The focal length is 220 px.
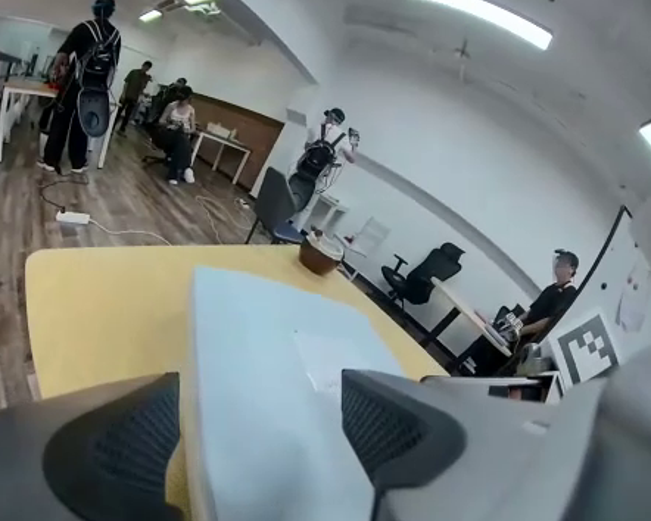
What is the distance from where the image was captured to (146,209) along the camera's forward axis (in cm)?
159.5

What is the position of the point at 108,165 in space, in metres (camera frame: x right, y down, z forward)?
(-2.581, -1.243, 1.777)

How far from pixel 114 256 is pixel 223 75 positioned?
6.030 m

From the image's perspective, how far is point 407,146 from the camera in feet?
9.643

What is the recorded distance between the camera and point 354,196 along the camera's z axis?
334.8 centimetres

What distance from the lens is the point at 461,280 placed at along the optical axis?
296.6 cm

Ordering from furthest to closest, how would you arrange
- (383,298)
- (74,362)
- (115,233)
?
1. (383,298)
2. (115,233)
3. (74,362)

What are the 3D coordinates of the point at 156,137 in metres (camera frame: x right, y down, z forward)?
(-2.236, -1.784, 2.277)

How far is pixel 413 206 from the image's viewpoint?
10.116 feet

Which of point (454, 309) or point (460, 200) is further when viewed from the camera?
point (460, 200)

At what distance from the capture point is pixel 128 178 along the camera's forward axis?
5.988 ft

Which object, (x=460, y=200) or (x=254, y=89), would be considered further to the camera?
(x=254, y=89)

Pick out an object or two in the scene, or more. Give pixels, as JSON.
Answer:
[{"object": "folder", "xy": [259, 334]}]

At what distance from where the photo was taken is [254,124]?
152.54 inches

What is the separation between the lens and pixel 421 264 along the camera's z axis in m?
2.991

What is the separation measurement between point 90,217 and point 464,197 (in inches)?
156.72

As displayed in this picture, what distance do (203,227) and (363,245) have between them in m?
1.899

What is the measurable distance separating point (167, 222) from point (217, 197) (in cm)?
143.0
